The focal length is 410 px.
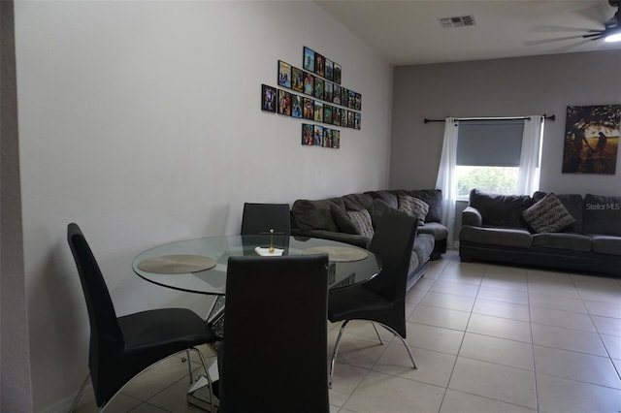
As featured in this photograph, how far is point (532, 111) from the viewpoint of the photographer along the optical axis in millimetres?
5715

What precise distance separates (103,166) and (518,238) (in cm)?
466

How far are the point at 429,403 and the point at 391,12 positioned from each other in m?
3.65

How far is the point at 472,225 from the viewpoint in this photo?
209 inches

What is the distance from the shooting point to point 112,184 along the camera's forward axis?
216 cm

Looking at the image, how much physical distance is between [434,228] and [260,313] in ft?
13.9

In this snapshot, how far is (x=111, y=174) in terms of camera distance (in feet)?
7.04

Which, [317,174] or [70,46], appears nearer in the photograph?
[70,46]

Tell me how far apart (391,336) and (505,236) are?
112 inches

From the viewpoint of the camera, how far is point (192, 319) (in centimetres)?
202

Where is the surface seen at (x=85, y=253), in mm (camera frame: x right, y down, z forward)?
(-873, 183, 1587)

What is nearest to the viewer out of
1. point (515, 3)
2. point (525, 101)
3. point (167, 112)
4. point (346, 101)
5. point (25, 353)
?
point (25, 353)

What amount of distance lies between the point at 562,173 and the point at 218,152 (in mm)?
4979

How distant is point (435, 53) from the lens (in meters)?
5.68

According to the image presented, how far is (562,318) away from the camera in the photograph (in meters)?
3.41

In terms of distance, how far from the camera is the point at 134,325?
193 centimetres

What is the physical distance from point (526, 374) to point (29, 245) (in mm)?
2778

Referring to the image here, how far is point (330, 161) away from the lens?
4.56 metres

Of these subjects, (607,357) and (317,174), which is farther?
(317,174)

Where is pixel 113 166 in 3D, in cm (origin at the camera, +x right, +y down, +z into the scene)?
(-104, -21, 215)

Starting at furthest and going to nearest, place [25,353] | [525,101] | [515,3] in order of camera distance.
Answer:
[525,101], [515,3], [25,353]

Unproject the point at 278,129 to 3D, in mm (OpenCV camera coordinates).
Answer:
(-276, -676, 3574)
